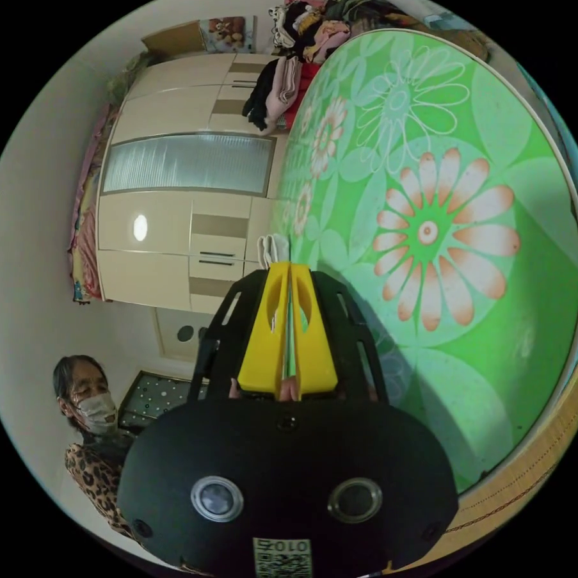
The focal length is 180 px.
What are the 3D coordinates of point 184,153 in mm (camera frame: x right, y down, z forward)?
(-931, -1203, 1163)

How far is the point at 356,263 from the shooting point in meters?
0.181

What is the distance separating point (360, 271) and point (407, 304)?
6.8 cm

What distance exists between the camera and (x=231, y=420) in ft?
0.146

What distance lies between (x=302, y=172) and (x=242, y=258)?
1.243 meters

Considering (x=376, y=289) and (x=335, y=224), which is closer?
(x=376, y=289)

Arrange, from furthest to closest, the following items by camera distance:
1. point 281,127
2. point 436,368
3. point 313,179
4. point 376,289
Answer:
point 281,127
point 313,179
point 376,289
point 436,368

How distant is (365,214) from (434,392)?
0.549 feet

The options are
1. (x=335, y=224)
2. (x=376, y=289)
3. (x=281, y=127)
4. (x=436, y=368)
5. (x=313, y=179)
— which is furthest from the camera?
(x=281, y=127)

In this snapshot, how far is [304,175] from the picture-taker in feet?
1.351

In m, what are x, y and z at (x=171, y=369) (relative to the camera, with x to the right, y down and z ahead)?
(-2.169, 1.466, 2.695)

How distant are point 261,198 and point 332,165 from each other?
135.5 cm

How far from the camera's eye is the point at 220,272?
1599mm

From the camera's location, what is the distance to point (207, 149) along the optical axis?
1196 millimetres

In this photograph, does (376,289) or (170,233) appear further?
(170,233)

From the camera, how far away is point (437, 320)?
87 mm

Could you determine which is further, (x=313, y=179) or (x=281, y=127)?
(x=281, y=127)

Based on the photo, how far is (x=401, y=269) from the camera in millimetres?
119

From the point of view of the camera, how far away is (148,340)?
7.889ft

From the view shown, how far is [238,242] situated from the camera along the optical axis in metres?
1.530

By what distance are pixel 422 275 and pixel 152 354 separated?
366.5 centimetres

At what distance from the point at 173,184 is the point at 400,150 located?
70.55 inches

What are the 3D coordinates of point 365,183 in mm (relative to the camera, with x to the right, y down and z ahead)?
(82, -115, 165)
